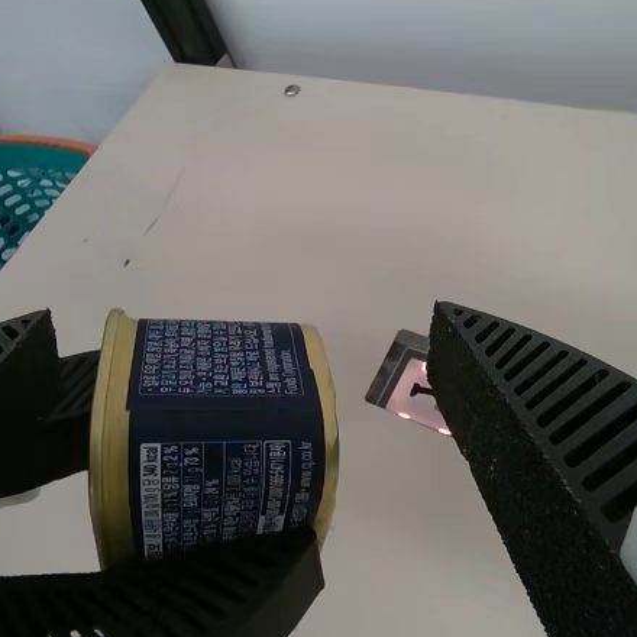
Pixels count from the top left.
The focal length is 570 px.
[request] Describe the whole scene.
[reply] Black ribbed gripper fingers reach in over a pale tabletop, with a dark blue, gold-rimmed can printed in Korean text between them on the left. A small flat item with a dark frame and a pinkish face is partly hidden behind the right finger. A green basket with an orange rim shows at the left edge, and a plain light wall is behind the table.
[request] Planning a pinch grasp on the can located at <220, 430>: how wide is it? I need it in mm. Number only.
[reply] 52
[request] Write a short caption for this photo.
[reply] A dark blue can with gold rims lies on its side among black gripper fingers above a pale tabletop.
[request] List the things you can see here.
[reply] Can, black gripper fingers, pale table, green basket with orange rim, small dark-framed pinkish item
